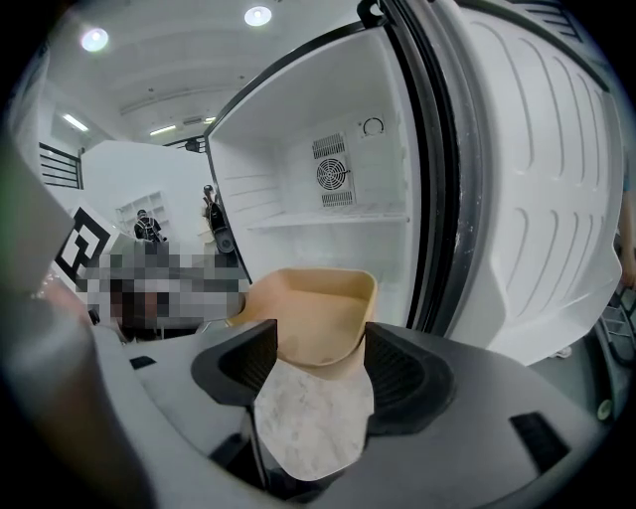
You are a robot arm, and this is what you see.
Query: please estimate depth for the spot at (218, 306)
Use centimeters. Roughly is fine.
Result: About 10cm
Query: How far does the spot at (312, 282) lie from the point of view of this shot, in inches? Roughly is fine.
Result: About 6in
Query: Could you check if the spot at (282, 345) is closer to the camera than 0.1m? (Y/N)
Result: N
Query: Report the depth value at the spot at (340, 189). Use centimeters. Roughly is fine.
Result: About 37cm
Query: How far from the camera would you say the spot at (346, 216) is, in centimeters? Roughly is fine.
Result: About 24cm
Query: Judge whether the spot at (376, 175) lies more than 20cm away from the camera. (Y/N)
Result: Y
